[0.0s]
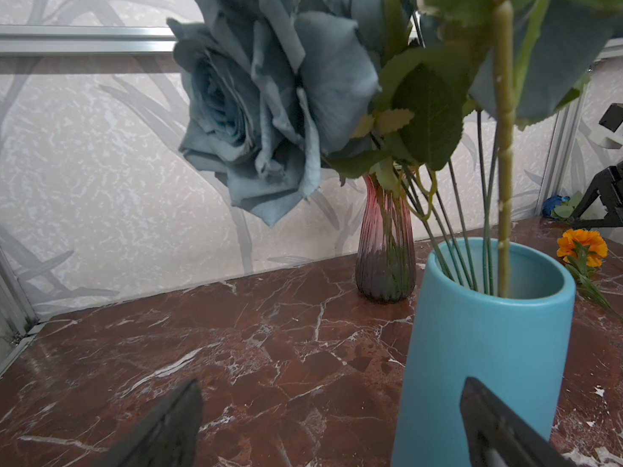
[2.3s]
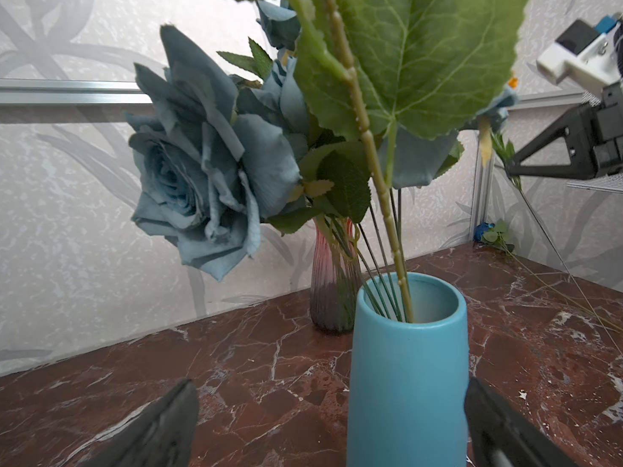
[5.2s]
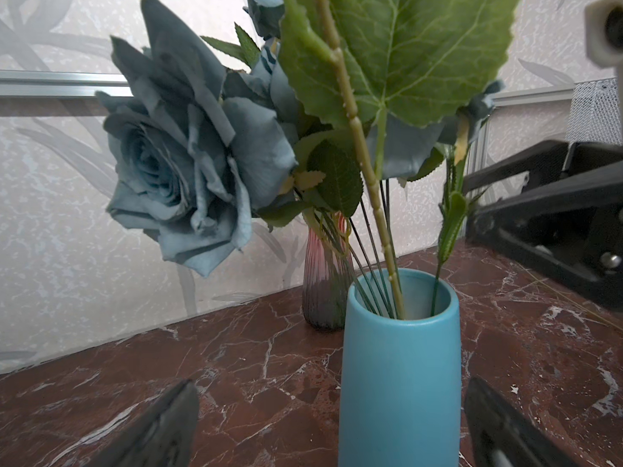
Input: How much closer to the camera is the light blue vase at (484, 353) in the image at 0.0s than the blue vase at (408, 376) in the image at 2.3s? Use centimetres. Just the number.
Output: 2.9
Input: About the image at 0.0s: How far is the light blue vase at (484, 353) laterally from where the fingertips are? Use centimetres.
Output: right 7.2
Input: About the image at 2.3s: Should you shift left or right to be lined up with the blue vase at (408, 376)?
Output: right
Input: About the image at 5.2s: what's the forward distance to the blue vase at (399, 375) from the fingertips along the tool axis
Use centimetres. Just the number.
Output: 4.6
